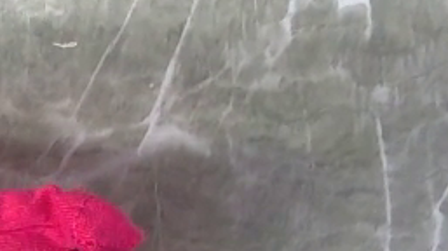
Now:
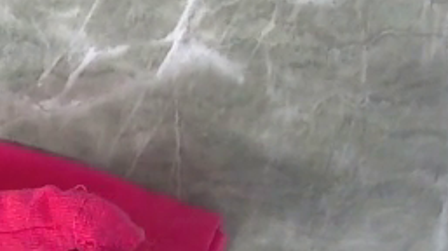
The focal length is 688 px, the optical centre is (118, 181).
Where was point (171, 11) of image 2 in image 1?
[147, 99]
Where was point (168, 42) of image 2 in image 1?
[145, 125]
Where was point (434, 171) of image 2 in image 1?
[374, 222]
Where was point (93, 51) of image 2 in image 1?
[83, 134]
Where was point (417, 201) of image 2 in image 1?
[362, 248]
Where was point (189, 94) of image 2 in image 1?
[165, 167]
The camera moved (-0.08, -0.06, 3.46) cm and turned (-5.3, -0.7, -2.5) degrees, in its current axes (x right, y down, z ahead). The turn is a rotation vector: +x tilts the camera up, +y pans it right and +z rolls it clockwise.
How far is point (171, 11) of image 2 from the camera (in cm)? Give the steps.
In image 1: (147, 99)
Lens distortion: small
Corrected for the turn = (147, 99) rotated by (5.3, 0.7, 2.5) degrees = (161, 35)
Parallax in y = 35 - 11 = 24 px
Pixels from centre = 35 - 181 = -146 px
Depth = (focal length * move down - pixels from centre * move ahead) / parallax = (688 * (-0.06) - (-146) * 3.46) / 24 = (-41.28 - (-505.16)) / 24 = 463.88 / 24 = 19.3 cm
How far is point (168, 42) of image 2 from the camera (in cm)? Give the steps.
In image 1: (145, 125)
Lens distortion: small
Corrected for the turn = (145, 125) rotated by (5.3, 0.7, 2.5) degrees = (158, 62)
Parallax in y = 62 - 42 = 20 px
Pixels from centre = 62 - 181 = -119 px
Depth = (focal length * move down - pixels from centre * move ahead) / parallax = (688 * (-0.06) - (-119) * 3.46) / 20 = (-41.28 - (-411.74)) / 20 = 370.46 / 20 = 18.5 cm
